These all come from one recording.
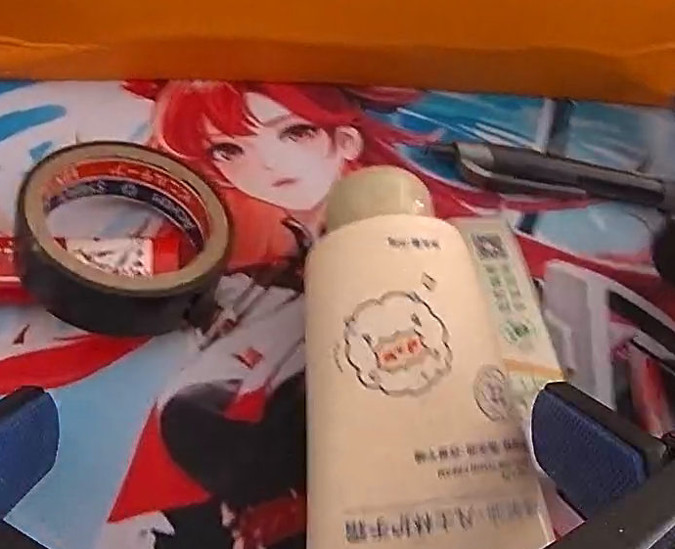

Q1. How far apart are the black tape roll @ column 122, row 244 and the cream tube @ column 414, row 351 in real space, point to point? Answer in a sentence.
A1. The vector from the black tape roll @ column 122, row 244 to the cream tube @ column 414, row 351 has a length of 8.3 cm.

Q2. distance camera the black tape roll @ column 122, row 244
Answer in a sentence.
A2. The black tape roll @ column 122, row 244 lies at roughly 18.6 cm from the camera.

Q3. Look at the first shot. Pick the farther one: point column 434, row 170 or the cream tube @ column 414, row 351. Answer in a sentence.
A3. Of the pair point column 434, row 170 and the cream tube @ column 414, row 351, the one farther out is point column 434, row 170.

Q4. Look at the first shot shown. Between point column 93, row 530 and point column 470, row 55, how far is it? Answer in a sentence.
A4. The straight-line distance between point column 470, row 55 and point column 93, row 530 is 19.7 cm.

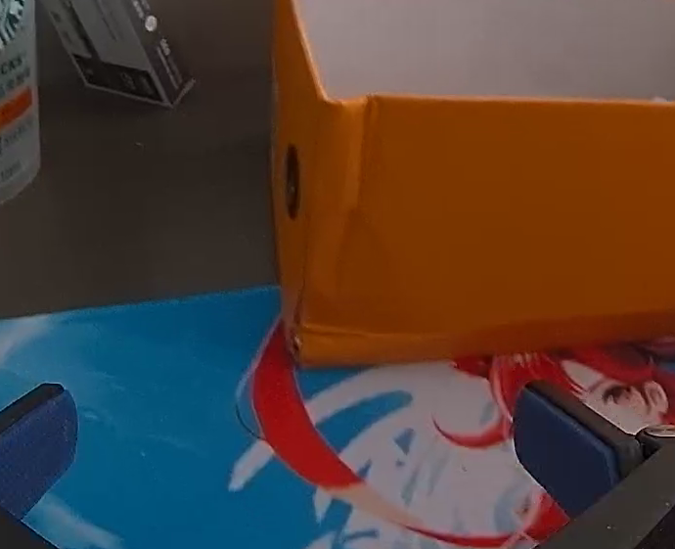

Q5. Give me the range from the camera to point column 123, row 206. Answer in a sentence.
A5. Seen from the camera, point column 123, row 206 lies at a depth of 35.0 cm.

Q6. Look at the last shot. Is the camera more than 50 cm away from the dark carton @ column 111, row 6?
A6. no

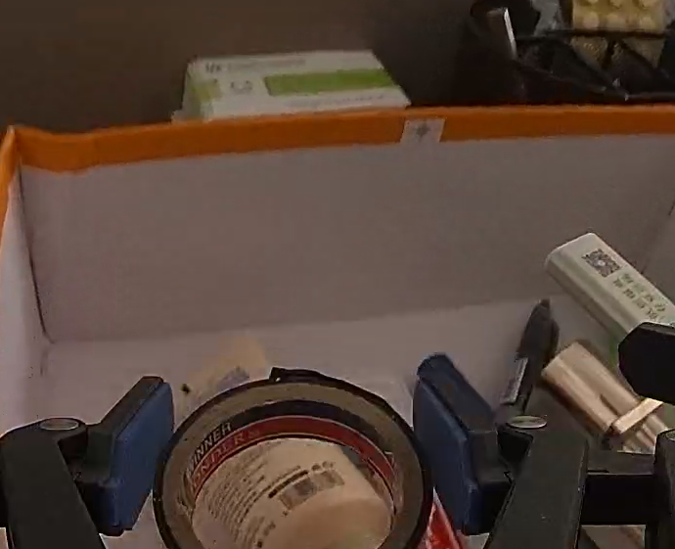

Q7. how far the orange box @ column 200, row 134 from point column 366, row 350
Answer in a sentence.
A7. The vector from the orange box @ column 200, row 134 to point column 366, row 350 has a length of 12.2 cm.

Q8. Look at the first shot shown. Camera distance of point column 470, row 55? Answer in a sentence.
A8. Measured from the camera, point column 470, row 55 is 25.1 cm away.

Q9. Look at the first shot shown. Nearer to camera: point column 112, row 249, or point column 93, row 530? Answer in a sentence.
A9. Between point column 112, row 249 and point column 93, row 530, the one closer to the camera is point column 93, row 530.

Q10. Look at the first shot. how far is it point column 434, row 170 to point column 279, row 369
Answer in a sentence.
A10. Point column 279, row 369 lies at a distance from point column 434, row 170 of about 9.4 cm.

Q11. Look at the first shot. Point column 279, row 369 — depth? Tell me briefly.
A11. The scene depth at point column 279, row 369 is 18.2 cm.

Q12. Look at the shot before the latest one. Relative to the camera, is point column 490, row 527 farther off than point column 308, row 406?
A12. no

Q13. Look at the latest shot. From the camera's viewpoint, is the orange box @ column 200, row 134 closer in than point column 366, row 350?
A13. yes

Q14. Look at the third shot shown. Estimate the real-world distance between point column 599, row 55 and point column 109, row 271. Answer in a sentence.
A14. From point column 599, row 55 to point column 109, row 271 it is 27.0 cm.

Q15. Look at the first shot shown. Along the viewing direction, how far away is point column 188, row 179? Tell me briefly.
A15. Point column 188, row 179 is at a depth of 19.1 cm.

